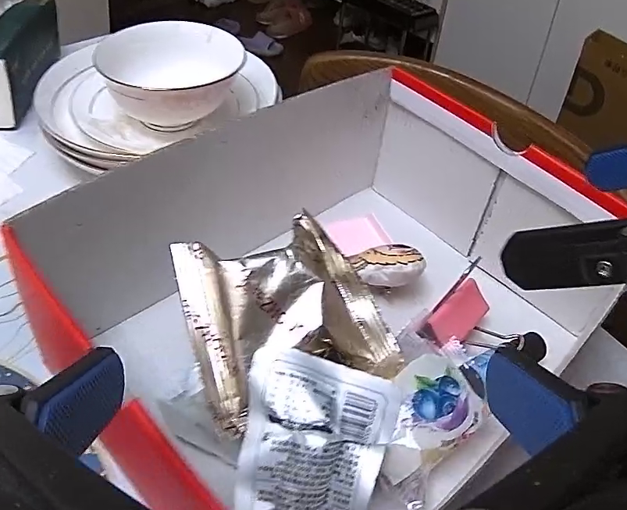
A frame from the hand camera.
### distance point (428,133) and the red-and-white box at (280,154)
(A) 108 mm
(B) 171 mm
A

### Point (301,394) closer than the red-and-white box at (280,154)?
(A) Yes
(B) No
A

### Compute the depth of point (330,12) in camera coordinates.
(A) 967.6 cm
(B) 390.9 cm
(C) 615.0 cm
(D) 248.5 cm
D

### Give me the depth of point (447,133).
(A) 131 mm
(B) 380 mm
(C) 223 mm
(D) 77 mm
B

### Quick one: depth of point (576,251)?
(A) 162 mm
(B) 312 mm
A

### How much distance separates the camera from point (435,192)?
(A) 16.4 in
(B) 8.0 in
A

